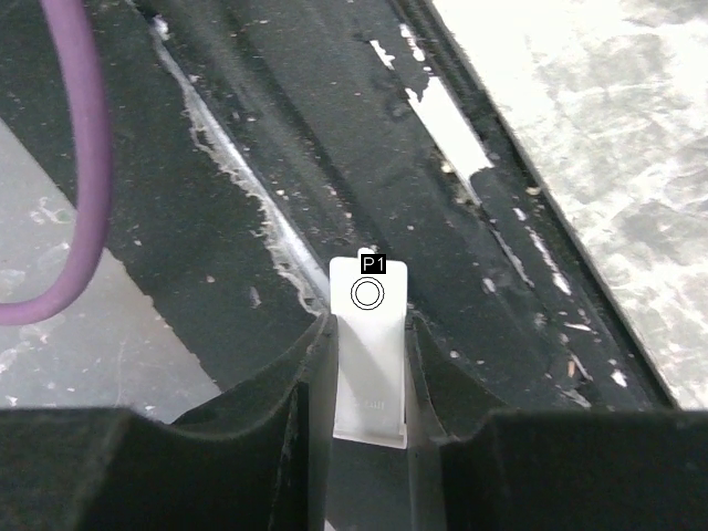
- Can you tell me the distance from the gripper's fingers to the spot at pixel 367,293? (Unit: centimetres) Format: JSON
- {"estimate_cm": 1.4}
